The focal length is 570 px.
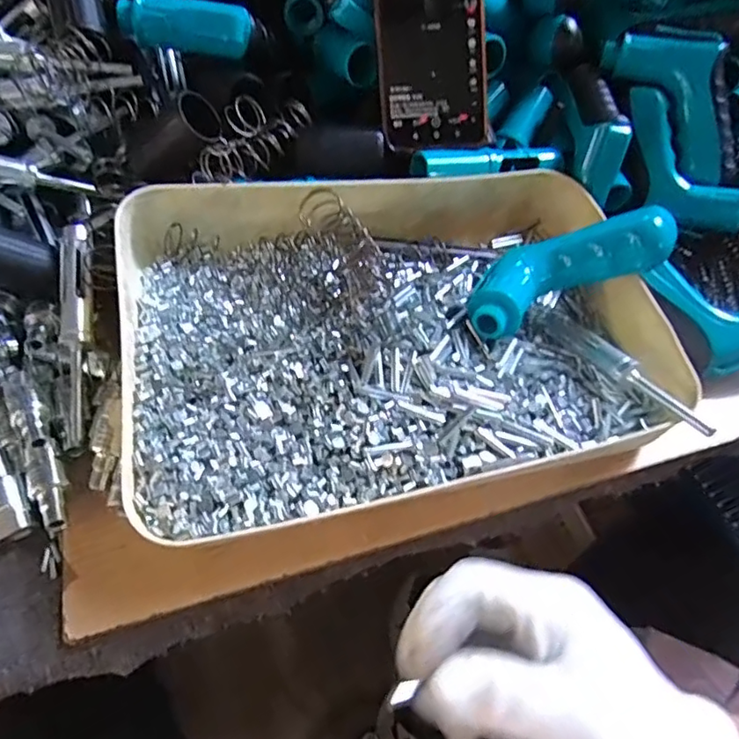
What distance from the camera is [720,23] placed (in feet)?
1.459

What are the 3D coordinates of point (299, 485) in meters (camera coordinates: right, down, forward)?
(-0.036, 0.060, 0.295)

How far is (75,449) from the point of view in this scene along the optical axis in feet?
1.094

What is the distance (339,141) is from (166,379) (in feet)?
0.681

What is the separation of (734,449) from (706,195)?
19.4 centimetres

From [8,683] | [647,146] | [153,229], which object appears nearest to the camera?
[8,683]

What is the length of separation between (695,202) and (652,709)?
367mm

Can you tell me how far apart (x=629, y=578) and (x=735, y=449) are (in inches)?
14.29

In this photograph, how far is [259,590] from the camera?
30.7cm

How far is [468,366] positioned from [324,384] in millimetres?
85

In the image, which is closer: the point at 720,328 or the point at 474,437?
the point at 474,437

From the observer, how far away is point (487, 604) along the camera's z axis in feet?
0.752

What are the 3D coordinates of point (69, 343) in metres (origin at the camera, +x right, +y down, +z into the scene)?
(-0.177, -0.015, 0.337)

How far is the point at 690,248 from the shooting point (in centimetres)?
43.3

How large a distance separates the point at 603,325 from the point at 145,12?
0.365 meters

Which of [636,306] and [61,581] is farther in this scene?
[636,306]

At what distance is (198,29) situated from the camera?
14.47 inches

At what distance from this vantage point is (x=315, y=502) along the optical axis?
28.8 centimetres

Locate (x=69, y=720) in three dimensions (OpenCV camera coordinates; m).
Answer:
(-0.197, 0.230, 0.375)

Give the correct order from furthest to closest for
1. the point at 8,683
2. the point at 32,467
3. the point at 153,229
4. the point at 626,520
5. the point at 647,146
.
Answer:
the point at 626,520 > the point at 647,146 > the point at 153,229 > the point at 32,467 > the point at 8,683

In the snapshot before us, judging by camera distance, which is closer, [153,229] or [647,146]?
[153,229]

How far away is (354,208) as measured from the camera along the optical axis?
39.4 centimetres

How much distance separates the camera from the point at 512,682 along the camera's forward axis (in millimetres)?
211
